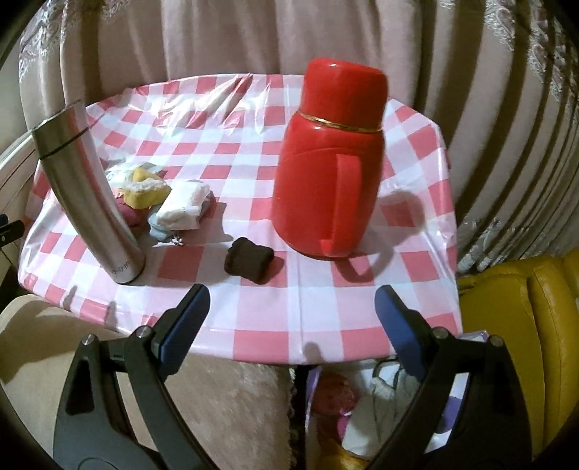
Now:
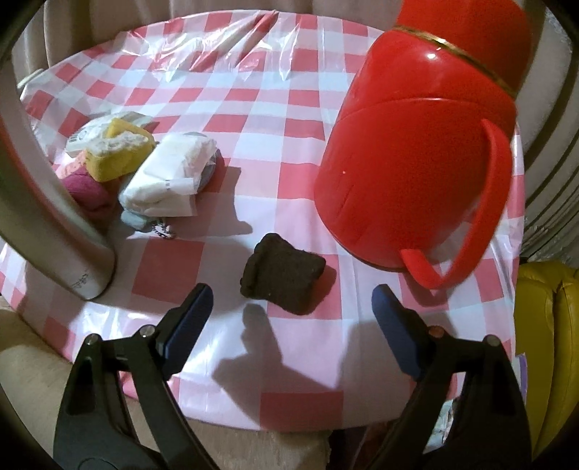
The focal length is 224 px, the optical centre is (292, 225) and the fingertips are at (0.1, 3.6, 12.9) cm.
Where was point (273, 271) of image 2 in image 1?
[242, 255]
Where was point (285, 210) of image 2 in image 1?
[254, 226]
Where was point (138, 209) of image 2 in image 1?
[164, 225]
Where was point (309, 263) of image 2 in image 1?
[262, 250]
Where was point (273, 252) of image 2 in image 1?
[242, 246]
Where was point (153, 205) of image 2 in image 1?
[174, 222]
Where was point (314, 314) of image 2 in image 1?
[269, 284]
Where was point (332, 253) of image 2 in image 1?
[282, 250]
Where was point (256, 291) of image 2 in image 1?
[232, 269]
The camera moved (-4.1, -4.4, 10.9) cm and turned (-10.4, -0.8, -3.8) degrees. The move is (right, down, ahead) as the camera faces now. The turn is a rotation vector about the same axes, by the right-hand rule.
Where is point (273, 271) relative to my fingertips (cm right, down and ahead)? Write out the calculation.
In image 1: (242, 255)
Lens distortion: small
Without the rotation = (242, 255) rotated by (10.4, 0.8, 3.8) degrees = (245, 211)
Shift in y = 211 - 271 = -60 px
Pixels from centre = 211 - 225 = -14 px
Depth = (focal length · move down - pixels from centre · move ahead) / shift = (224 · (-4.4) - (-14) · 10.9) / (-60) = (-985.6 - (-152.6)) / (-60) = -833 / (-60) = 13.9 cm
Right of the camera = (x - centre x) · depth / focal length = (273 - 292) · 13.9 / 224 = -1.2 cm
Down from the camera = (y - centre y) · depth / focal length = (271 - 225) · 13.9 / 224 = 2.9 cm
From the fingertips = (right, down, depth) - fingertips = (-1.2, 2.9, 13.9) - (0.1, 3.6, 12.9) = (-1.3, -0.7, 1.0) cm
Is that point where the fingertips would close? maybe
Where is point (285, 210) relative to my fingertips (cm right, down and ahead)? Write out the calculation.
In image 1: (254, 226)
Lens distortion: small
Without the rotation = (254, 226) rotated by (10.4, 0.8, 3.8) degrees = (258, 183)
Shift in x = 258 - 285 = -27 px
Pixels from centre = 258 - 292 = -34 px
Depth = (focal length · move right - pixels from centre · move ahead) / shift = (224 · (-4.1) - (-34) · 10.9) / (-27) = (-918.4 - (-370.6)) / (-27) = -547.8 / (-27) = 20.3 cm
Right of the camera = (x - centre x) · depth / focal length = (285 - 292) · 20.3 / 224 = -0.6 cm
Down from the camera = (y - centre y) · depth / focal length = (210 - 225) · 20.3 / 224 = -1.4 cm
From the fingertips = (right, down, depth) - fingertips = (-0.6, -1.4, 20.3) - (0.1, 3.6, 12.9) = (-0.7, -5.0, 7.4) cm
Is that point where the fingertips would close? no
